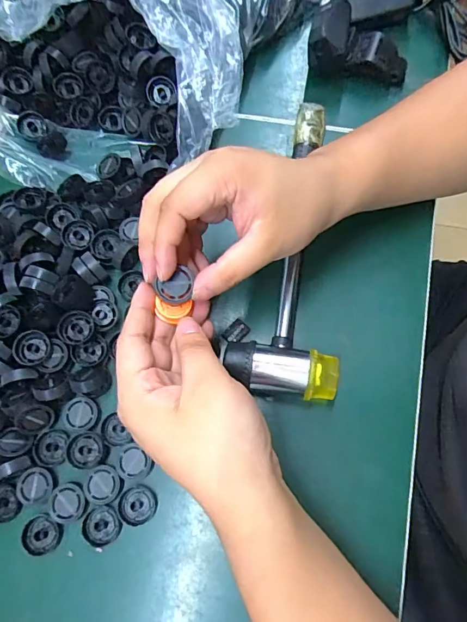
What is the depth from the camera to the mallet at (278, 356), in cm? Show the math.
Opposite edges: (302, 102), (302, 398)
Real size across the line of sight ~ 23.5 cm
Size in pixels = 398 - 102 = 296 px
Focal length ~ 420 px
Depth = focal length * real size / size in pixels = 420 * 23.5 / 296 = 33.3 cm
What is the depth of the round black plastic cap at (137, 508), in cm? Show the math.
Opposite edges: (137, 485), (137, 526)
Real size across the line of sight ~ 2.8 cm
Size in pixels = 526 - 485 = 41 px
Depth = focal length * real size / size in pixels = 420 * 2.8 / 41 = 28.7 cm
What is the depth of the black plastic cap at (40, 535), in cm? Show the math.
Opposite edges: (21, 535), (63, 535)
Real size across the line of sight ~ 2.8 cm
Size in pixels = 63 - 21 = 42 px
Depth = focal length * real size / size in pixels = 420 * 2.8 / 42 = 28.0 cm
